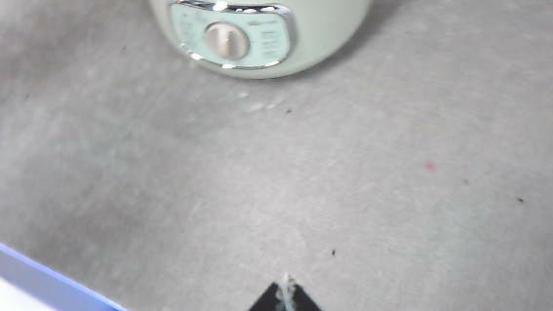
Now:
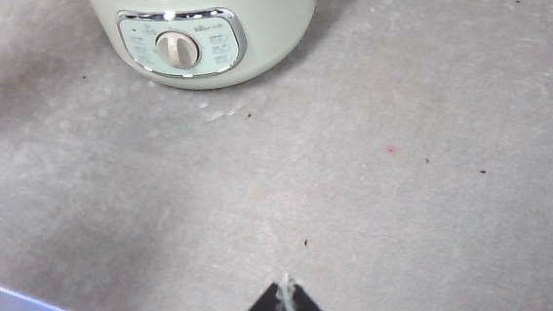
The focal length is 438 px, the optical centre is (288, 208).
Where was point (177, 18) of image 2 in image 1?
[230, 9]
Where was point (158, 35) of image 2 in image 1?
[209, 24]
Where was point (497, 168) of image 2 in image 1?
[536, 198]
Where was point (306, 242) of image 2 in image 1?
[334, 252]
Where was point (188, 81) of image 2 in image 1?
[233, 70]
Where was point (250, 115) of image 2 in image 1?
[289, 111]
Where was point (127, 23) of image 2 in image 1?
[178, 8]
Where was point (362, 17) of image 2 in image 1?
[417, 15]
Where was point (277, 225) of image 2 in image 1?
[307, 231]
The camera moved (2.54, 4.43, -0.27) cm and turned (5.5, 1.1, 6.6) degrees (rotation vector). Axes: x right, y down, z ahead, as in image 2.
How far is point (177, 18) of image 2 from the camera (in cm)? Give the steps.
In image 1: (230, 9)
Lens distortion: small
With the camera's turn undone = (230, 9) rotated by (-5.5, -1.1, -6.6) degrees = (204, 65)
Parallax in y = 65 - 18 = 47 px
Pixels from centre = 65 - 208 = -143 px
Depth = (focal length * move down - pixels from centre * move ahead) / parallax = (438 * 4.43 - (-143) * (-0.27)) / 47 = (1940.34 - 38.61) / 47 = 1901.73 / 47 = 40.5 cm
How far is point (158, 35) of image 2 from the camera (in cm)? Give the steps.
In image 1: (209, 24)
Lens distortion: small
With the camera's turn undone = (209, 24) rotated by (-5.5, -1.1, -6.6) degrees = (185, 81)
Parallax in y = 81 - 35 = 46 px
Pixels from centre = 81 - 208 = -127 px
Depth = (focal length * move down - pixels from centre * move ahead) / parallax = (438 * 4.43 - (-127) * (-0.27)) / 46 = (1940.34 - 34.29) / 46 = 1906.05 / 46 = 41.4 cm
